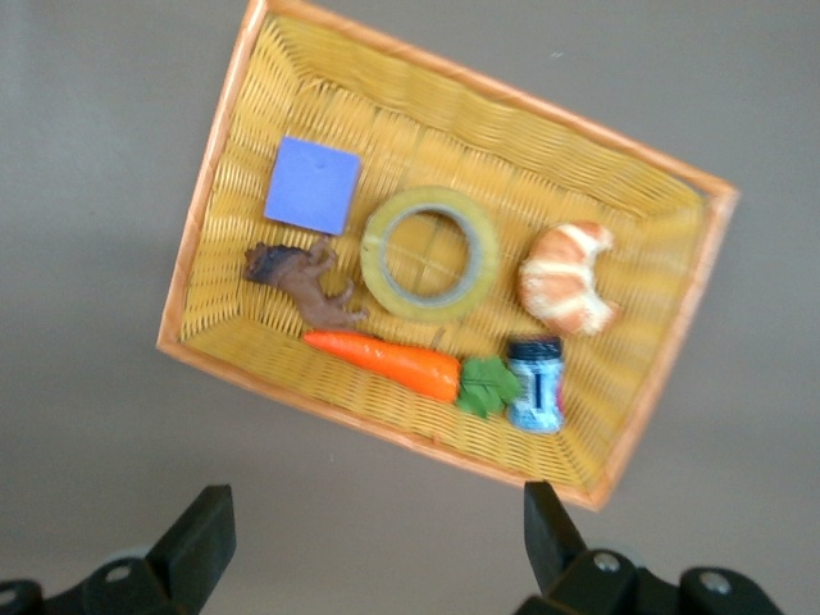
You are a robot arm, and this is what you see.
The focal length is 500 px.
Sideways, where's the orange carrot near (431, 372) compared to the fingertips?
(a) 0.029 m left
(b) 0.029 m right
(b) 0.029 m right

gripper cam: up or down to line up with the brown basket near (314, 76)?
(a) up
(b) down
(a) up

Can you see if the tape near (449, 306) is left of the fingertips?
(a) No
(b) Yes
(a) No

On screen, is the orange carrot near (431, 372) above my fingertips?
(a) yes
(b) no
(a) yes

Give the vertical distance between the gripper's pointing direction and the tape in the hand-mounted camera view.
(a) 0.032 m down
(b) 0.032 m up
(b) 0.032 m up

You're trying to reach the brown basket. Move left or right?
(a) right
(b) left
(b) left

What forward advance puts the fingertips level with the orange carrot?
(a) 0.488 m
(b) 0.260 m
(b) 0.260 m

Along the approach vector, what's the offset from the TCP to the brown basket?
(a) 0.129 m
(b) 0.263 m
(b) 0.263 m

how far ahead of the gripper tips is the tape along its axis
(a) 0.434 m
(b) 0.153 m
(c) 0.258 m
(c) 0.258 m

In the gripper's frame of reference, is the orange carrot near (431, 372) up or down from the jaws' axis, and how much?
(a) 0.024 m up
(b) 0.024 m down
(b) 0.024 m down

